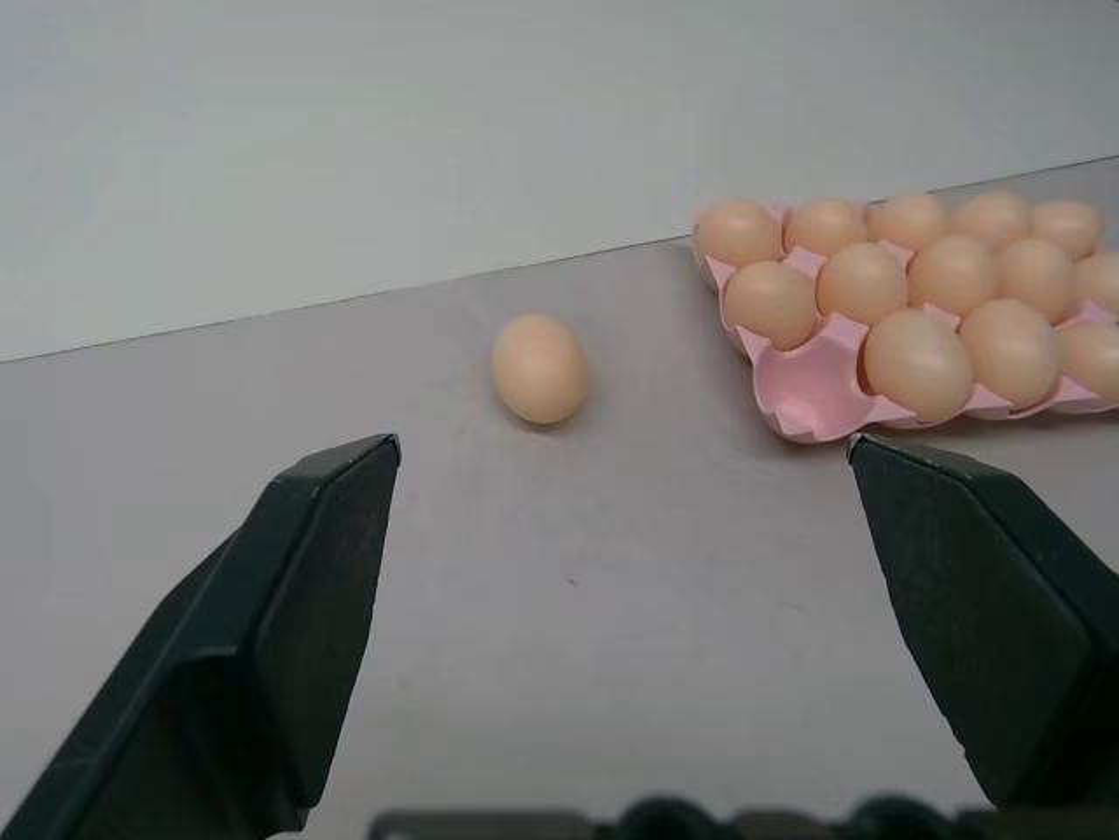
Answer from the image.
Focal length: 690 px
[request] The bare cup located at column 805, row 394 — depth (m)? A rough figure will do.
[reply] I'd say 0.30 m.
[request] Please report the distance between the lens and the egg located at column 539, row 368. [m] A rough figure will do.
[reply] Looks like 0.27 m.
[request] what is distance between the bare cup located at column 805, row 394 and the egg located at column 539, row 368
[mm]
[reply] About 119 mm apart.
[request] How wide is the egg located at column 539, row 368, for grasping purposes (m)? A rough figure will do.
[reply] About 0.04 m.
